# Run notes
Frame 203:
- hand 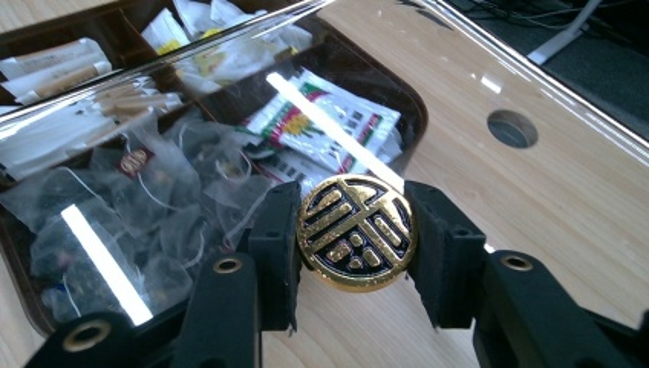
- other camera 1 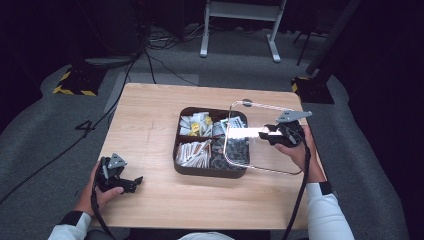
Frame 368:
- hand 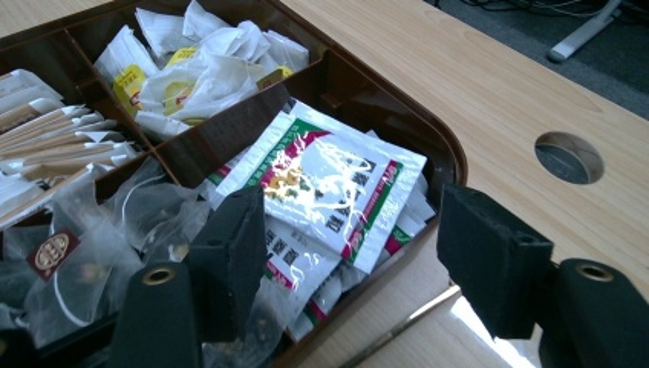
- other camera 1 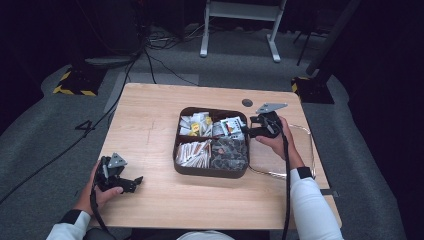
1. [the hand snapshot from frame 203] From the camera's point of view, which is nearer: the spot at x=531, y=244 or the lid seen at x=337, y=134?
The lid seen at x=337, y=134.
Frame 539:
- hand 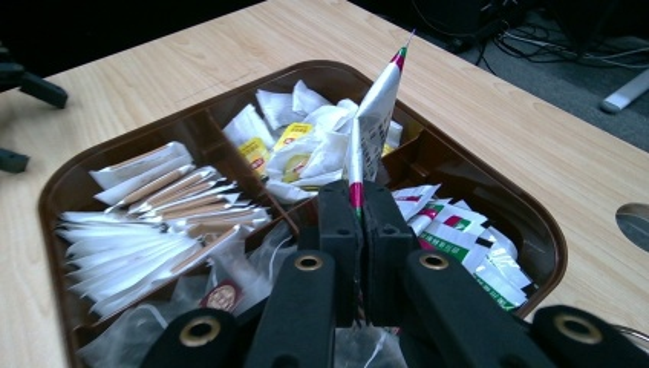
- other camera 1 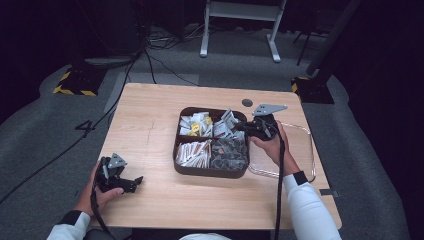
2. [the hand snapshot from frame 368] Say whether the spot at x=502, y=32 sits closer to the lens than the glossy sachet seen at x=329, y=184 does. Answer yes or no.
No.
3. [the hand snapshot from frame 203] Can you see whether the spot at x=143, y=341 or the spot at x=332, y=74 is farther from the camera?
The spot at x=332, y=74.
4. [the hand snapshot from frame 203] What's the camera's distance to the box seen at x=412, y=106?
Around 24.3 centimetres.
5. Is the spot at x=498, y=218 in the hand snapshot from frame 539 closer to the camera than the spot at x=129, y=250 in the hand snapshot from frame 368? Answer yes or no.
No.
